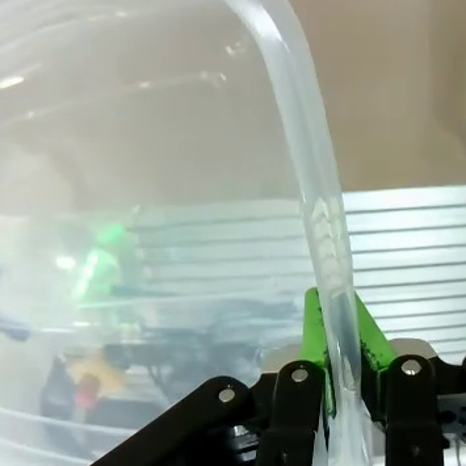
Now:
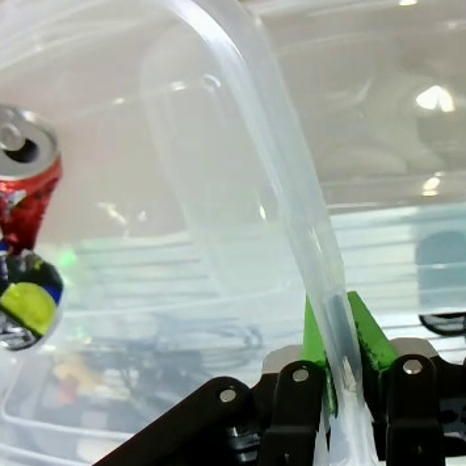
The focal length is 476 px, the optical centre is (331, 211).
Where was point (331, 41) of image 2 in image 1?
out of view
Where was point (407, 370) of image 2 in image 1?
on the gripper
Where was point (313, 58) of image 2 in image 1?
out of view
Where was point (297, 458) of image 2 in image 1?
on the gripper
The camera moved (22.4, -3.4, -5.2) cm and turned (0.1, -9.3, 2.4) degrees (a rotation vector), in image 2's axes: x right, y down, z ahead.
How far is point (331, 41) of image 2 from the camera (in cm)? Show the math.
Same point in image 1: out of view, so can't triangulate
Depth: about 32.4 cm
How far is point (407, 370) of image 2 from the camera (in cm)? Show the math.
Same point in image 1: it moves with the camera, so can't triangulate
Depth: about 10.6 cm
